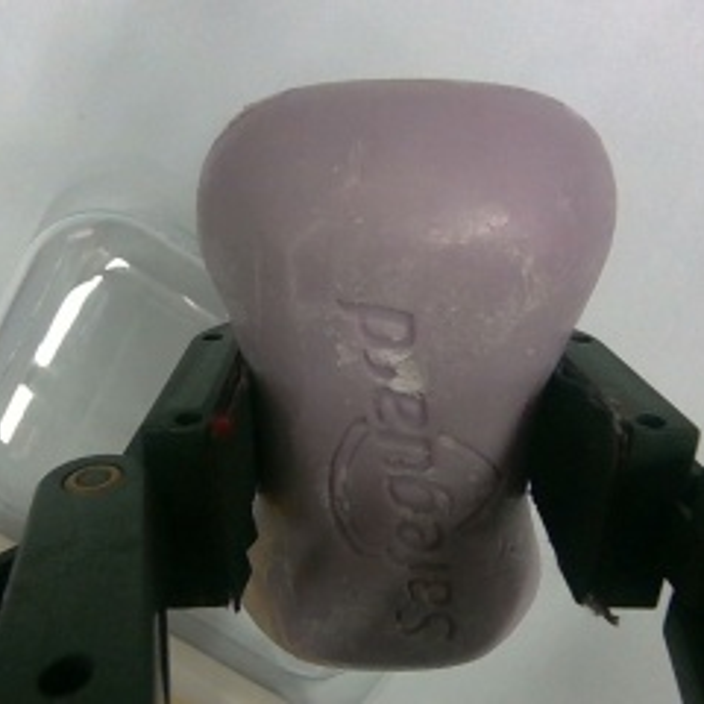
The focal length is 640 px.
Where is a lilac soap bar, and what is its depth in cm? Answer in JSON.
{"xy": [406, 198], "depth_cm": 7.2}
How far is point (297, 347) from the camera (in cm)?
7.9
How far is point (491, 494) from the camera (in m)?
0.086
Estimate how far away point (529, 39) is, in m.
0.153
